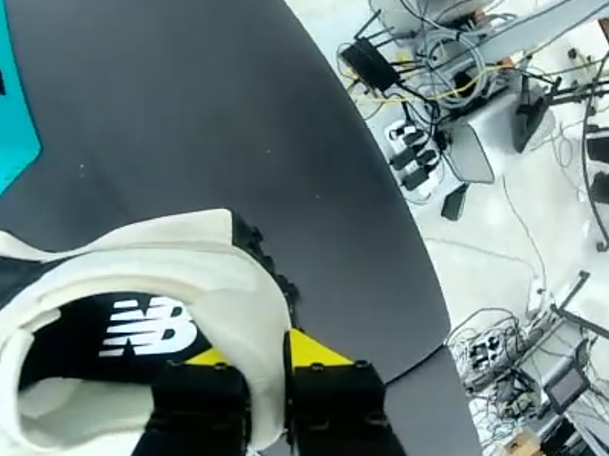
### From the camera, how far is the spot at (165, 438)?
5.7cm

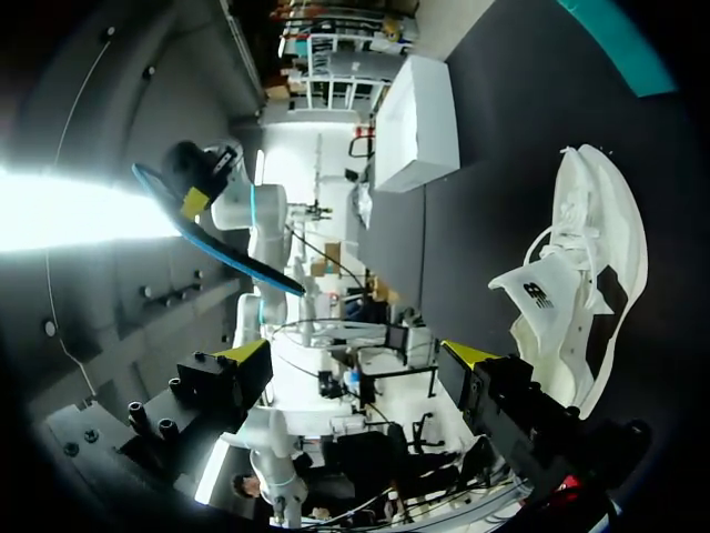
### From the camera, how far is the spot at (377, 274)?
121.2cm

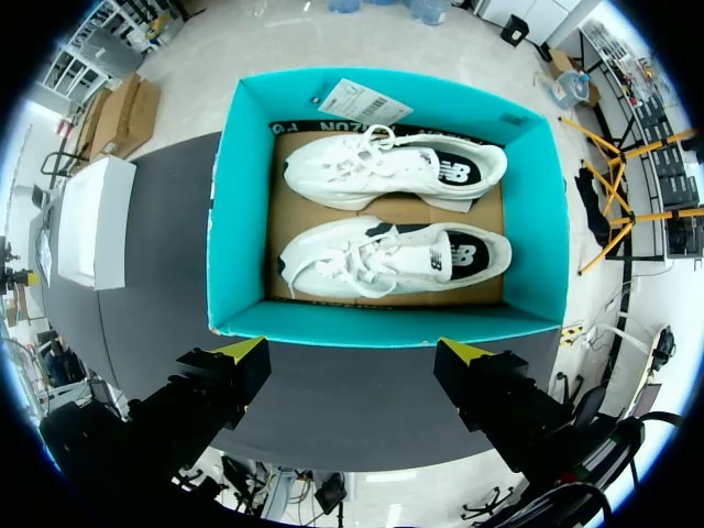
### From the camera, how far is the spot at (294, 289)?
32.7cm

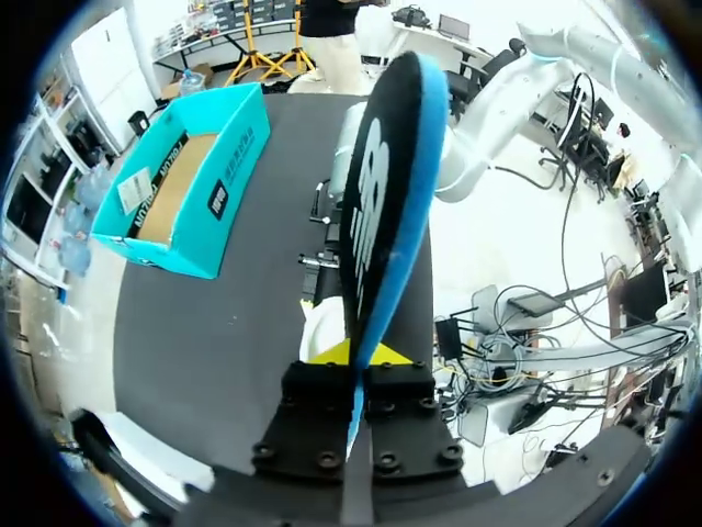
### From the camera, how far is the spot at (252, 114)?
38.8cm

